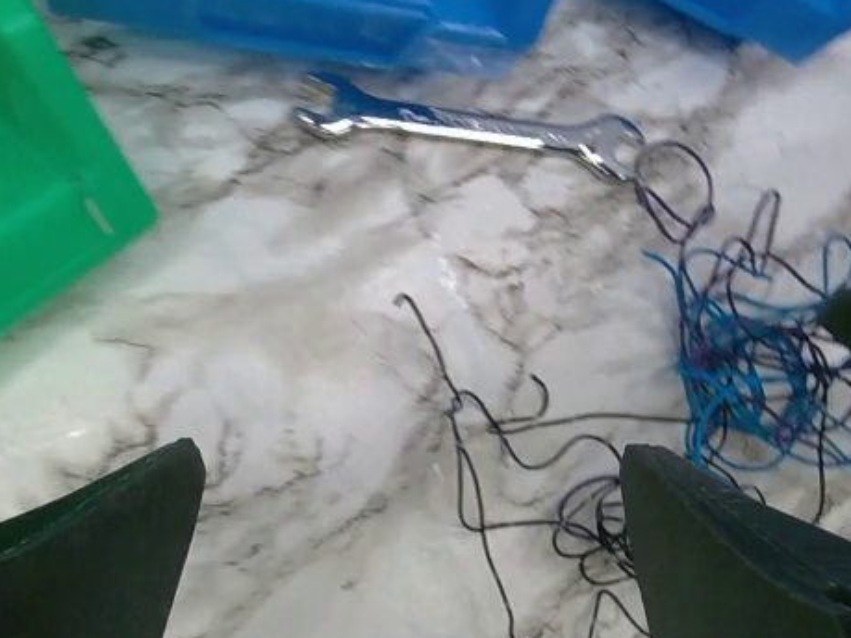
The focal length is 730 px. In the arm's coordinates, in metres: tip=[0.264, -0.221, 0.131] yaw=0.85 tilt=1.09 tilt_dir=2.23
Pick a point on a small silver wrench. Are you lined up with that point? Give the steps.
Small silver wrench: pixel (596, 141)
Going straight down, the gripper lands at: (314, 484)
Error right in the picture ≈ 0.114 m
Error up in the picture ≈ 0.145 m
Picture right, in the arm's axes = (cos(yaw), sin(yaw)) = (cos(0.85), sin(0.85)) = (0.660, 0.751)
Picture up, in the arm's axes = (-sin(yaw), cos(yaw)) = (-0.751, 0.660)
Move = error right × picture right + error up × picture up = 0.114 × (0.660, 0.751) + 0.145 × (-0.751, 0.660) = (-0.034, 0.181) m
Goal = tip + move = (0.264, -0.221) + (-0.034, 0.181) = (0.230, -0.040) m
Distance to move = √((-0.034)² + 0.181²) = 0.184 m
Lined up (within 0.02 m)? 0.184 ≥ 0.02, so no
